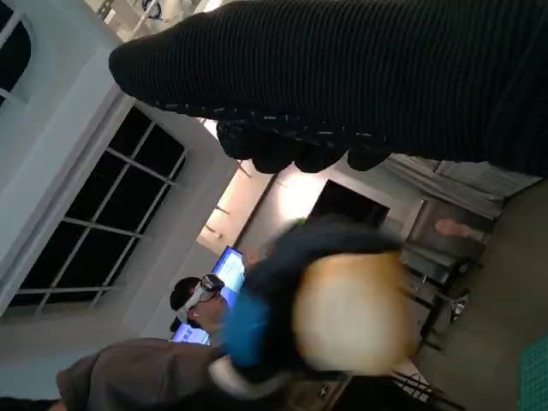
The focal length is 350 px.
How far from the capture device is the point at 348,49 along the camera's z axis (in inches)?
2.36

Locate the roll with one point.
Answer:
(351, 312)

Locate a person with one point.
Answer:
(129,369)

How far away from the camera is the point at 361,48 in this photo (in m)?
0.06

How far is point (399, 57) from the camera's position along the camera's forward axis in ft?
0.19

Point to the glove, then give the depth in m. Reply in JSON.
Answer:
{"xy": [360, 77], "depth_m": 0.061}

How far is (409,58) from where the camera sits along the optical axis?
5.7 centimetres

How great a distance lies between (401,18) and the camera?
2.25 inches
